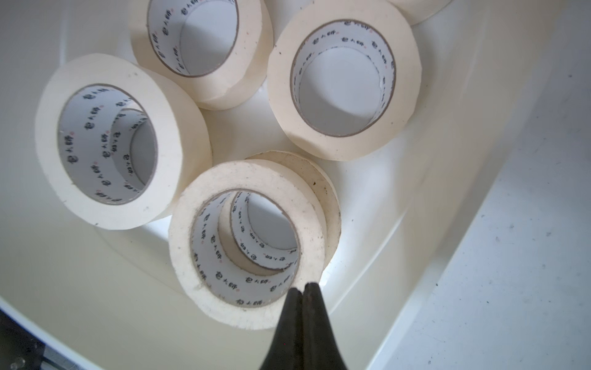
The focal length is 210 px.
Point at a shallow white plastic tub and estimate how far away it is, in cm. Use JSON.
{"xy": [91, 289], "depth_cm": 19.2}
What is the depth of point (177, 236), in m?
0.148
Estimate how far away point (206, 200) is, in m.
0.141
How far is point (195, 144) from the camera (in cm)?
15.3
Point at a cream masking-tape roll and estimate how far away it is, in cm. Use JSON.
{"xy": [122, 157], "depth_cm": 20.3}
